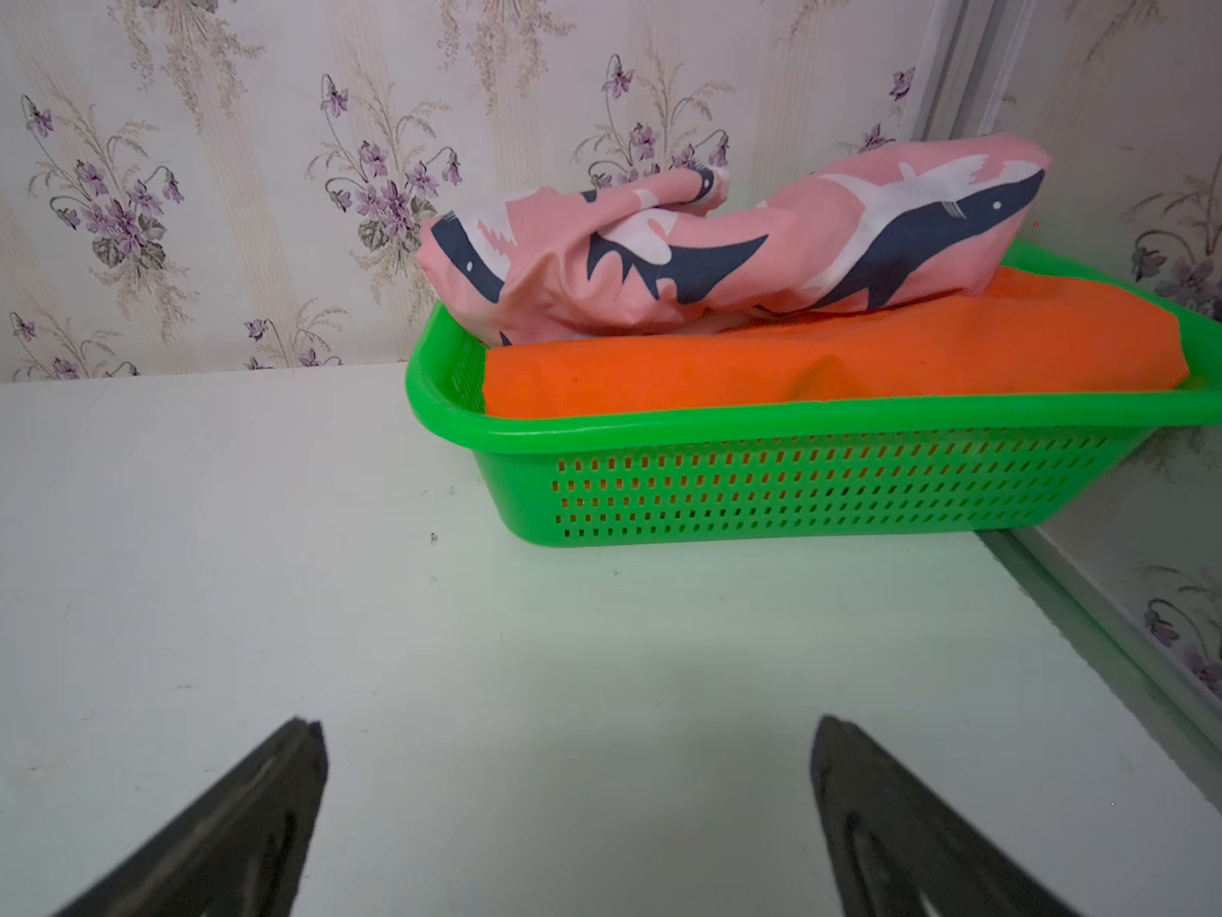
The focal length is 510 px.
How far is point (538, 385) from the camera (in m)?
0.24
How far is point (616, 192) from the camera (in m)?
0.27
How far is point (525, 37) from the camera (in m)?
0.38
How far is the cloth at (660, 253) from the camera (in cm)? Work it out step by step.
Actual size: about 31.1 cm
Edges: (428, 278), (1024, 215)
Size in the image = sqrt((1024 - 428)^2 + (278 - 215)^2) = 599 px
Depth = focal length * actual size / size in the image = 510 * 31.1 / 599 = 26.5 cm
